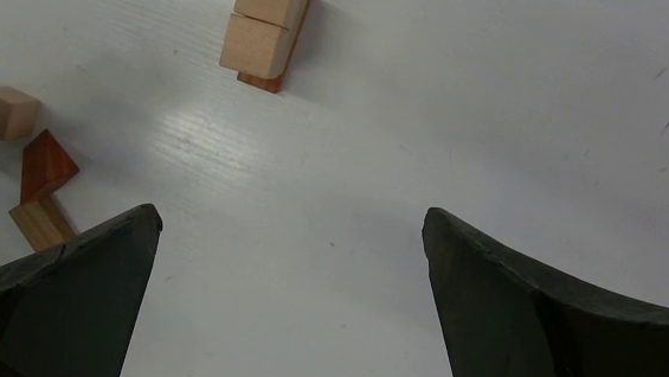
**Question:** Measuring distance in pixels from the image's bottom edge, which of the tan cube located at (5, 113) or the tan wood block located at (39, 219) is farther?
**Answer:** The tan cube.

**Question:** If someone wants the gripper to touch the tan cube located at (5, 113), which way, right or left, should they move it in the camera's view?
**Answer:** Left.

